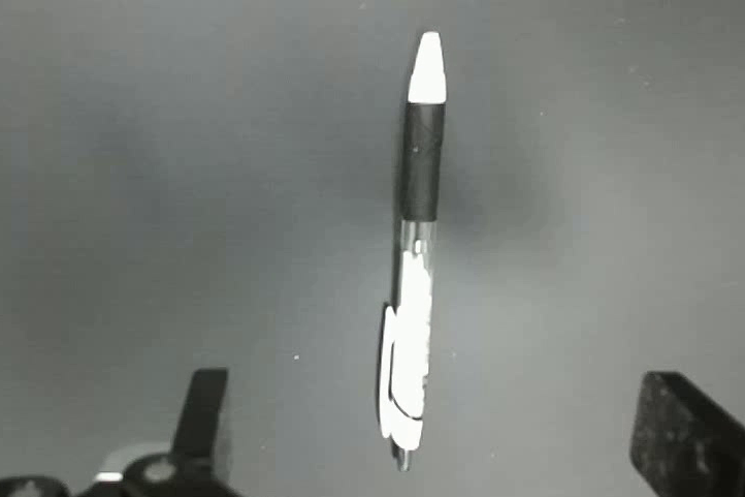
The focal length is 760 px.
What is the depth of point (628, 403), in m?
0.26
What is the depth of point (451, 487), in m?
0.27
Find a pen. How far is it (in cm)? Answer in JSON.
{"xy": [403, 348], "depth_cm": 24.6}
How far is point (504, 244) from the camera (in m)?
0.24
